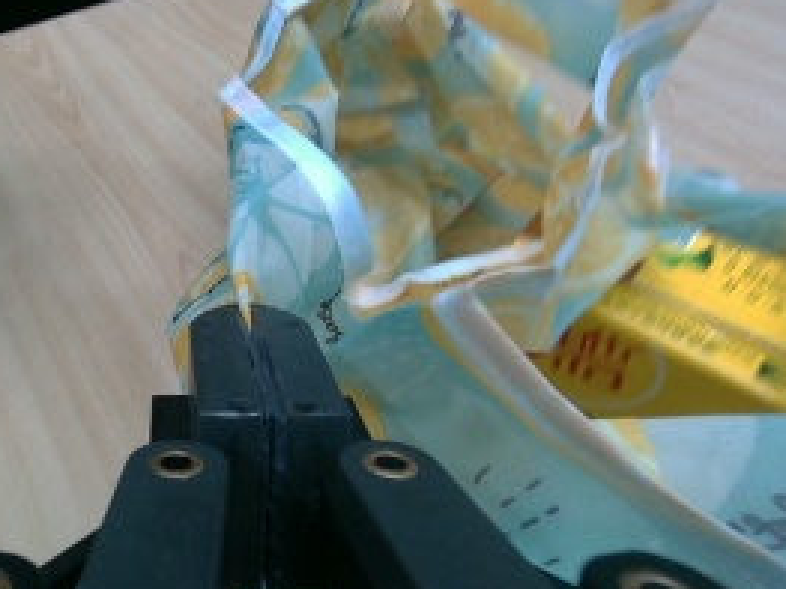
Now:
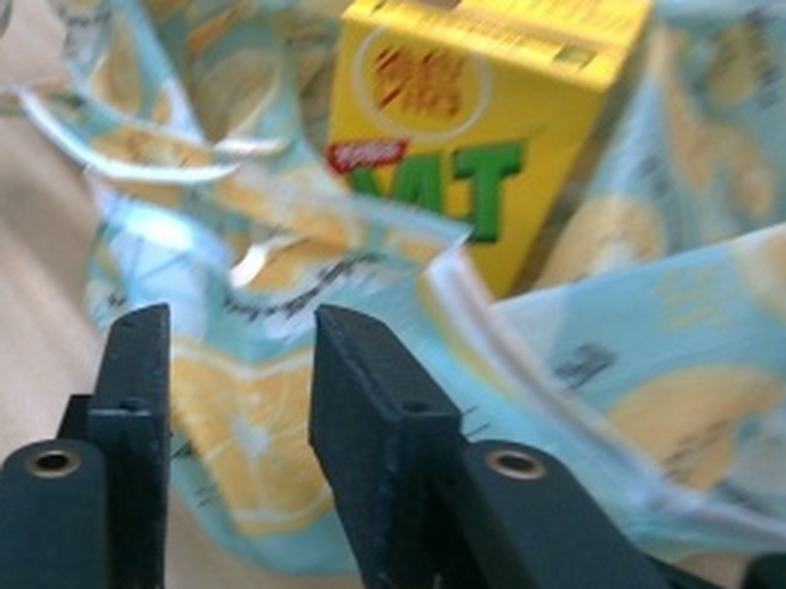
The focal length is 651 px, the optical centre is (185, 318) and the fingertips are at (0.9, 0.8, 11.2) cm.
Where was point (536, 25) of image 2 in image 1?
[730, 320]
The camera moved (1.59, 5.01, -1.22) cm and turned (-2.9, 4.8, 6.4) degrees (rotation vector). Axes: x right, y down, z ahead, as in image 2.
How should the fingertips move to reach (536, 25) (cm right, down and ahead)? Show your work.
Same point in image 1: (730, 320)
Lens distortion: small
Corrected for the turn = (730, 320) rotated by (2.9, -4.8, -6.4) degrees = (640, 234)
Shift in y = 234 − 25 = 209 px
Pixels from centre = 234 − 318 = -84 px
Depth = (focal length × move down − pixels from centre × move ahead) ÷ shift = (651 × 5.01 − (-84) × (-1.22)) ÷ 209 = (3261.51 − 102.48) ÷ 209 = 3159.03 ÷ 209 = 15.1 cm
Right of the camera = (x − centre x) × depth ÷ focal length = (536 − 185) × 15.1 ÷ 651 = 8.1 cm
Down from the camera = (y − centre y) × depth ÷ focal length = (25 − 318) × 15.1 ÷ 651 = -6.8 cm
From the fingertips = (right, down, depth) − fingertips = (8.1, -6.8, 15.1) − (0.9, 0.8, 11.2) = (7.2, -7.6, 3.9) cm
Between the fingers? no
